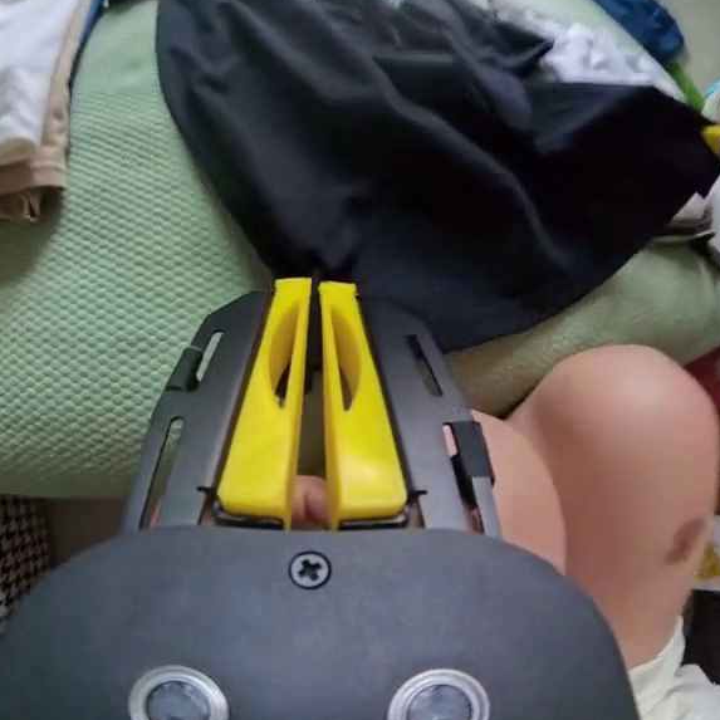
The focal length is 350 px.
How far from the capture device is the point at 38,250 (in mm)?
193

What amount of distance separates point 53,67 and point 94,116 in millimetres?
64

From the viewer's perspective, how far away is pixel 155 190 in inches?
8.88

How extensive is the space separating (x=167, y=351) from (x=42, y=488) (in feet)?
0.581

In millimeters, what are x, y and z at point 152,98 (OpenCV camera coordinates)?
(-186, -234, 225)

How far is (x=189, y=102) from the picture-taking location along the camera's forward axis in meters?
0.227

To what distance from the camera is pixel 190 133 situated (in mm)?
231

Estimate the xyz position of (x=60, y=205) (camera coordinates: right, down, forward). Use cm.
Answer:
(-24.0, -11.6, 19.9)

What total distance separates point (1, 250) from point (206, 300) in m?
0.192

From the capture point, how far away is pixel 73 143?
200mm

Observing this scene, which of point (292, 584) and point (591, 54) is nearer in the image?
point (292, 584)

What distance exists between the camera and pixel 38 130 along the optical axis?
142mm

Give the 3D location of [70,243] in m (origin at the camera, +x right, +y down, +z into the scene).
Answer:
(-0.223, -0.083, 0.203)

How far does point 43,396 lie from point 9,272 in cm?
10.8

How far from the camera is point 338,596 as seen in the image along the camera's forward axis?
0.164 ft

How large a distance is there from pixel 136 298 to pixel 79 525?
694mm

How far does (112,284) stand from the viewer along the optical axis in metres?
0.211

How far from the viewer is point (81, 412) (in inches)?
7.84

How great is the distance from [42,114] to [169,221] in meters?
0.135

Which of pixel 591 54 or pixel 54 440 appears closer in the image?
pixel 54 440

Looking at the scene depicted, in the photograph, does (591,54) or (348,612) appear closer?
(348,612)

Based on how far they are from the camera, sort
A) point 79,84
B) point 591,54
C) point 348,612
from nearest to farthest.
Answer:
point 348,612, point 79,84, point 591,54

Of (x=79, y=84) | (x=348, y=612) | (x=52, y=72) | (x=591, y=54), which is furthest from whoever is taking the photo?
(x=591, y=54)
